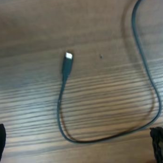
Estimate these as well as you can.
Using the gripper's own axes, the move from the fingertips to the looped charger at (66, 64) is 0.7 inches left, 0.1 inches up and 4.7 inches forward.
